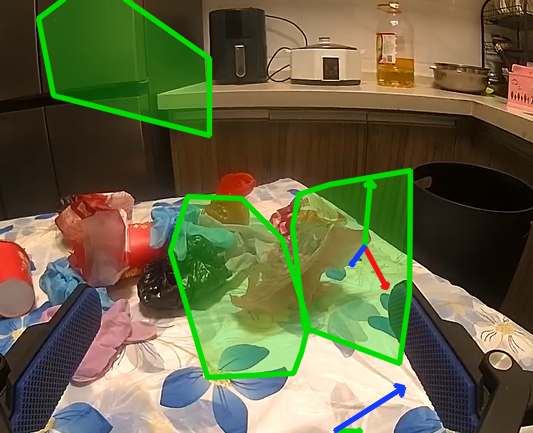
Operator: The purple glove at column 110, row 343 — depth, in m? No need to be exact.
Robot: 0.27m.
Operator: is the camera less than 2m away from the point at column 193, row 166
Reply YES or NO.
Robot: YES.
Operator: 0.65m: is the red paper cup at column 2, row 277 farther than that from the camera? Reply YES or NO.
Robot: NO.
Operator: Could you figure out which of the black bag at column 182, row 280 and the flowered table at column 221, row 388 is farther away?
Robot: The black bag.
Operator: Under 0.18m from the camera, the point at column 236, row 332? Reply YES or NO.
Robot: NO.
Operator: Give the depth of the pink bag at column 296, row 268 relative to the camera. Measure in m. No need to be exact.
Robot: 0.31m.
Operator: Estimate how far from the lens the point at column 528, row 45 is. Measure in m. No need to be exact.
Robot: 1.06m.
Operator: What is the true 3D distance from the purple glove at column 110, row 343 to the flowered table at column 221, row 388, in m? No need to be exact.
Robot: 0.11m.
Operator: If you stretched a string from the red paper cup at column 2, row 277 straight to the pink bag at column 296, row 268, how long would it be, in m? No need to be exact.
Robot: 0.29m.
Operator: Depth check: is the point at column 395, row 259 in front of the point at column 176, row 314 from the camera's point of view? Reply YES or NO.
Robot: NO.
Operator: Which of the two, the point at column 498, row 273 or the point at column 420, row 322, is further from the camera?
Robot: The point at column 498, row 273.
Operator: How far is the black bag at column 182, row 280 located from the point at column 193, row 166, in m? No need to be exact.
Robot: 0.81m.
